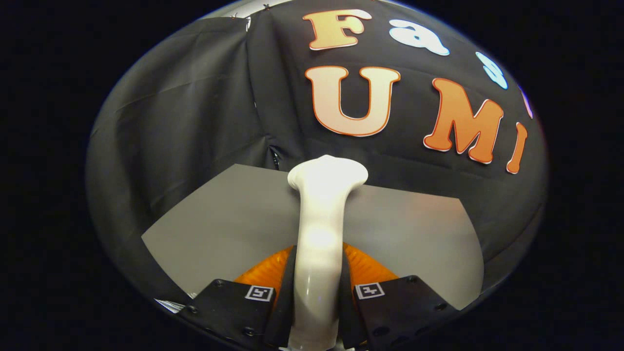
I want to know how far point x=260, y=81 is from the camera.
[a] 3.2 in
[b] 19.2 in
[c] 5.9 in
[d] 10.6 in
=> [b] 19.2 in
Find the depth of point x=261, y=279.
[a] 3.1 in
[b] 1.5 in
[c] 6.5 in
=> [a] 3.1 in
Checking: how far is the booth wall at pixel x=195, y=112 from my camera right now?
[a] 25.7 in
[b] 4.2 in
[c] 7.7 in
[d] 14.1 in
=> [d] 14.1 in
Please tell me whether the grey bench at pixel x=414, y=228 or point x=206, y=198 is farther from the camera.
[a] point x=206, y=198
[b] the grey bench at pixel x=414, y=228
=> [a] point x=206, y=198
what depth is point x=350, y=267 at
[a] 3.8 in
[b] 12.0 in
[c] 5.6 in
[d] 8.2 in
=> [a] 3.8 in
